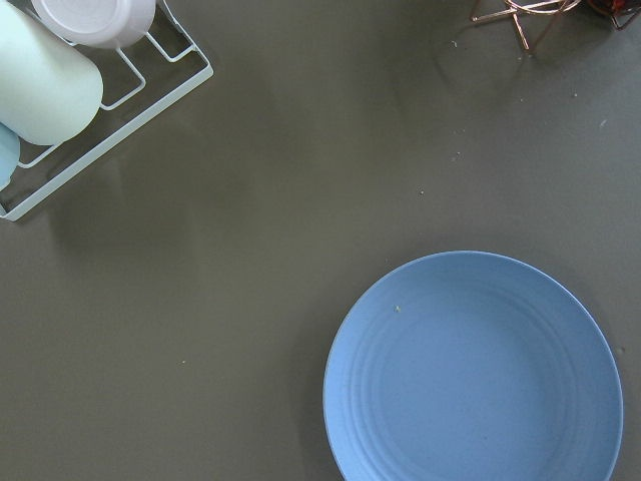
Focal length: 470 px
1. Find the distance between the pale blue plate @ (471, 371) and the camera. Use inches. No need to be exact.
Approx. 15 in.
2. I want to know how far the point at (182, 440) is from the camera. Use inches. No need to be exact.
Approx. 15 in.
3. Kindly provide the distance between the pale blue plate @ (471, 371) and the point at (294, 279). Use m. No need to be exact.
Approx. 0.16 m.
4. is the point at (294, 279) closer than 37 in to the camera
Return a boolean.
True
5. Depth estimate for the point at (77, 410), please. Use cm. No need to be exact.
Approx. 38 cm.
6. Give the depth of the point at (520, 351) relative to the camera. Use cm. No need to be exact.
Approx. 38 cm.
